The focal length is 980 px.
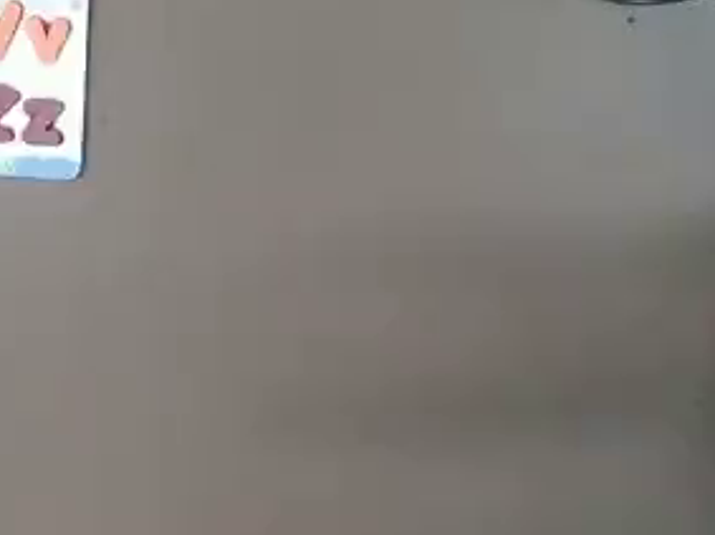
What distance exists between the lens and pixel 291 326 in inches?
23.25

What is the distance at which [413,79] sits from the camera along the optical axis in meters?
0.585

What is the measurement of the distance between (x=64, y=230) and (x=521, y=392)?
0.957ft

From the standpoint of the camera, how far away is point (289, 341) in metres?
0.591

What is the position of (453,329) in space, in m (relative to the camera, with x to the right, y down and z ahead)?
(0.055, 0.038, 0.606)

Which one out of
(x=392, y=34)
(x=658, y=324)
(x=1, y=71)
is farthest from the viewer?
(x=658, y=324)

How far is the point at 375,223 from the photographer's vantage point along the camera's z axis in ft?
1.938

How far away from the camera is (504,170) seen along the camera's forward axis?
0.599 metres

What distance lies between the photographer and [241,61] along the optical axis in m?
0.569

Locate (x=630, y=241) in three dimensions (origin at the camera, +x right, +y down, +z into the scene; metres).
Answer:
(0.156, -0.013, 0.615)

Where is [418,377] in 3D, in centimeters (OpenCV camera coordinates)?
(3.5, 6.7, 60.6)

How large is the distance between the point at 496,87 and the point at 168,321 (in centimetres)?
23.0

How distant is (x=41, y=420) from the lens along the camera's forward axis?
0.573m

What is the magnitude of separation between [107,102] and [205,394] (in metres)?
0.182

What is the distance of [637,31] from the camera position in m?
0.601

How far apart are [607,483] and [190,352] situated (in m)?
0.271

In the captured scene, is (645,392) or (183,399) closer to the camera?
(183,399)

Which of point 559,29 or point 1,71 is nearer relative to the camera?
point 1,71

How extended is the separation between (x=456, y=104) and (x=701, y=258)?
0.566 feet

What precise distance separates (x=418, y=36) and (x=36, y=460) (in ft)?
1.100

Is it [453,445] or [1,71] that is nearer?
[1,71]

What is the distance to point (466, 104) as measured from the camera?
1.938 feet

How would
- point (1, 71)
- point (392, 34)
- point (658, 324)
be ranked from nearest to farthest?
point (1, 71) → point (392, 34) → point (658, 324)
